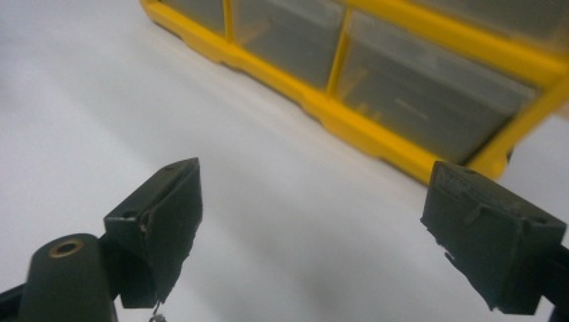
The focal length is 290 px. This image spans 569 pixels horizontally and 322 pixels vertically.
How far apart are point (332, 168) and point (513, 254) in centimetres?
18.2

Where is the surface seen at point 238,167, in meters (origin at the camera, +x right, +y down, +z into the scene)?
(-0.037, 0.005, 0.239)

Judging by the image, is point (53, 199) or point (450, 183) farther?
point (53, 199)

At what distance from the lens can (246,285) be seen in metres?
0.187

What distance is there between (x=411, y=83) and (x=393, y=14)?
0.048m

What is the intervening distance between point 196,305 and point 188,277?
0.018 metres

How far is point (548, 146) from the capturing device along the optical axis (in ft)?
0.894

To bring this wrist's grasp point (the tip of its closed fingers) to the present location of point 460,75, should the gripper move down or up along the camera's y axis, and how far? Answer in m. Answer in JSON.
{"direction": "up", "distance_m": 0.056}

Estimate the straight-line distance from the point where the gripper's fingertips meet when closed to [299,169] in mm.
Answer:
129

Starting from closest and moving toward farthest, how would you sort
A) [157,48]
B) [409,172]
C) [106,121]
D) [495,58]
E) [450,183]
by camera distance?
[450,183], [495,58], [409,172], [106,121], [157,48]

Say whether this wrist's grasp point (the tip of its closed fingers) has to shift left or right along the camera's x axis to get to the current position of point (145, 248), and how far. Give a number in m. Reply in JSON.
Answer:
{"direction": "left", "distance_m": 0.040}

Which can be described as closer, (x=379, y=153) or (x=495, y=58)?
(x=495, y=58)

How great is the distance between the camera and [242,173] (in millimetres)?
235

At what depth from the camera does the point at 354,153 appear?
0.834 feet

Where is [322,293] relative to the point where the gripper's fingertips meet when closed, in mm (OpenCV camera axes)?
(16, 79, 75)

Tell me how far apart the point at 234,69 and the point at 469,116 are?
8.78 inches

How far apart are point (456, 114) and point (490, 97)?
0.026m

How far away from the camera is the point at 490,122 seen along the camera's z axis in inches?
7.08

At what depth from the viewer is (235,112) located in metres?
0.274

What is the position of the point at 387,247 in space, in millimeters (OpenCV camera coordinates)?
(73, 62, 207)

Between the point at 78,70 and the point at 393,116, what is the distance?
0.308m

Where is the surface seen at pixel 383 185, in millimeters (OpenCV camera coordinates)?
(81, 21, 237)

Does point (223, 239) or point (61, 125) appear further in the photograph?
point (61, 125)

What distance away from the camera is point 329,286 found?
190 millimetres

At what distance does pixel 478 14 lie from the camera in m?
0.154

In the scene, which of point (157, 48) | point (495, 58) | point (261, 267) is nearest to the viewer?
point (495, 58)

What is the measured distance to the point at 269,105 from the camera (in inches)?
11.13
